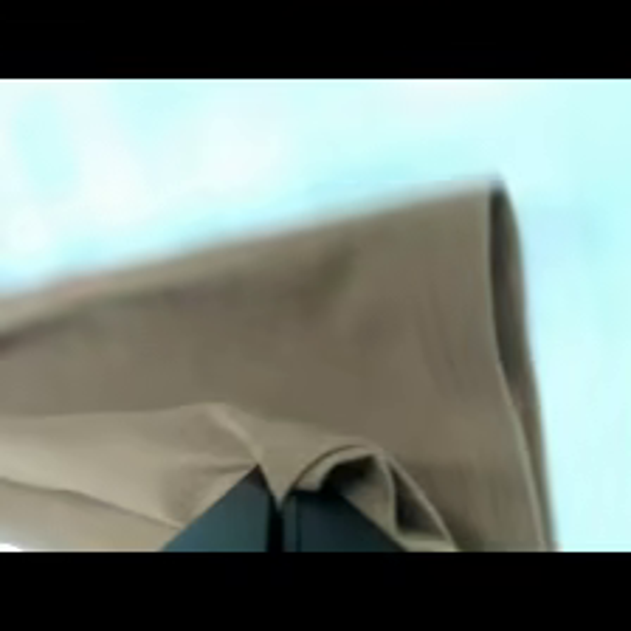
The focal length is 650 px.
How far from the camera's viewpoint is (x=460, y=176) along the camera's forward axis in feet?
0.595

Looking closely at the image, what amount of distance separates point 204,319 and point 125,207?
67 mm

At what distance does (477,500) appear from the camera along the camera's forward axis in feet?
0.679

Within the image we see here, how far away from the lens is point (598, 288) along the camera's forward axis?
16.7 cm

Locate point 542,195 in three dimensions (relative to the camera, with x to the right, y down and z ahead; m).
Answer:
(0.070, -0.040, 0.169)

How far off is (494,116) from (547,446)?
0.308ft

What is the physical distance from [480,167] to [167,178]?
12.9 cm

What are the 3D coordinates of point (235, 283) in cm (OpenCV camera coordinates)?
(-1.4, -2.5, 24.1)

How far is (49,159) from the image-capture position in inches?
11.97

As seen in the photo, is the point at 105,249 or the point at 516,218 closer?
the point at 516,218

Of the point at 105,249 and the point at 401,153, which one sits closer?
the point at 401,153

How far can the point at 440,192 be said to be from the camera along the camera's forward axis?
187 millimetres

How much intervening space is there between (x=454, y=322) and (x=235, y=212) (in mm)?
92

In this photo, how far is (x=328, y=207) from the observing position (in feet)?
0.698

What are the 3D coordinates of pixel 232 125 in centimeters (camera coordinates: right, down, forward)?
(-1.5, -8.0, 22.8)

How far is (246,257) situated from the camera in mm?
236

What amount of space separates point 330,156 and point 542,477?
0.118 m

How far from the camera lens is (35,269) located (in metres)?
0.338

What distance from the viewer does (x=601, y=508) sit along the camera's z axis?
0.184 meters

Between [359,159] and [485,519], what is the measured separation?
12.1 centimetres
